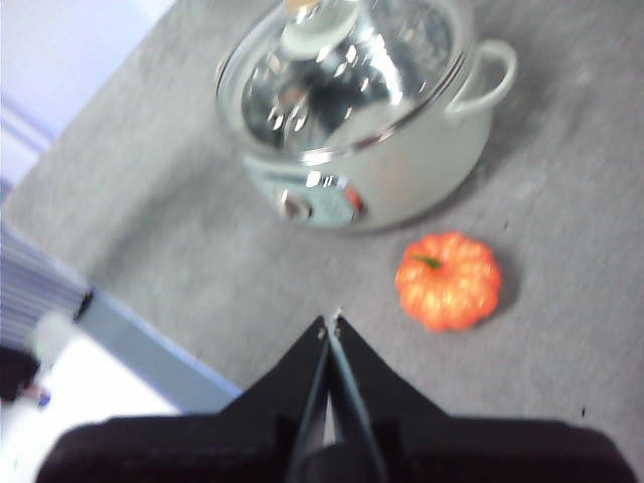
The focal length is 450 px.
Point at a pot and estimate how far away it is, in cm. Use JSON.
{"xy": [356, 103], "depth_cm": 53.8}
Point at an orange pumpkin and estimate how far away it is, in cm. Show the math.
Location: (448, 277)
Edge pixels: (395, 283), (500, 278)
Apparent span = sqrt((500 - 395)**2 + (283 - 278)**2) = 105 px
True span ~ 8.1 cm
Depth = focal length * true span / apparent span = 450 * 8.1 / 105 = 34.7 cm
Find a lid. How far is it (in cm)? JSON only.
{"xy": [325, 75], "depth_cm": 51.1}
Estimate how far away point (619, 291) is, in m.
0.352
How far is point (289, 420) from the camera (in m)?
0.070
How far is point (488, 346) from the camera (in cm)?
37.0
